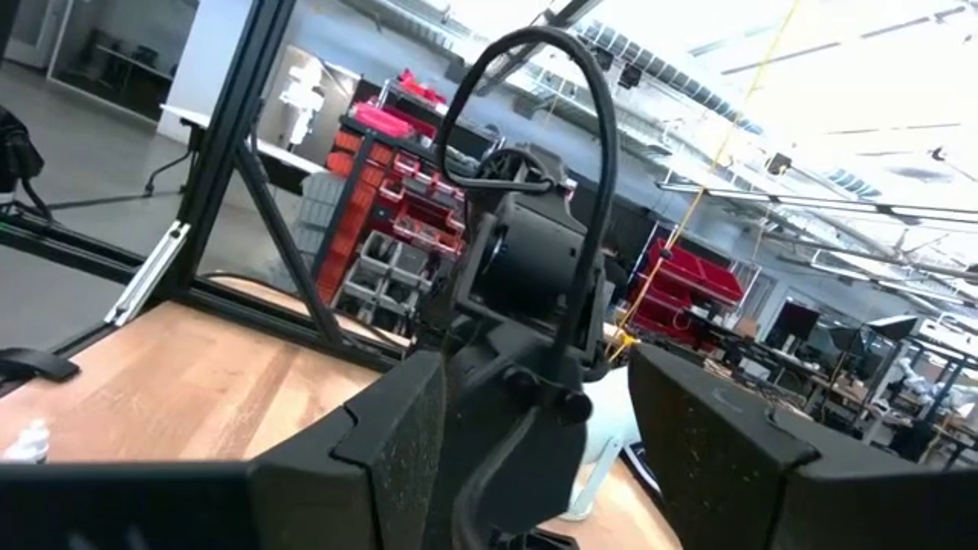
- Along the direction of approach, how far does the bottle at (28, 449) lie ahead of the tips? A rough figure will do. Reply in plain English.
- Measured along the approach axis, the fingertips are short of the bottle at (28, 449) by 15 centimetres.
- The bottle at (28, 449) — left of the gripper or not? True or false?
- true
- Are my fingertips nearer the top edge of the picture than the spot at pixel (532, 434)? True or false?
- True.
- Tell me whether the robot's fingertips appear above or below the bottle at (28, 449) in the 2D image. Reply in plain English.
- The robot's fingertips appear above the bottle at (28, 449) in the 2D image.
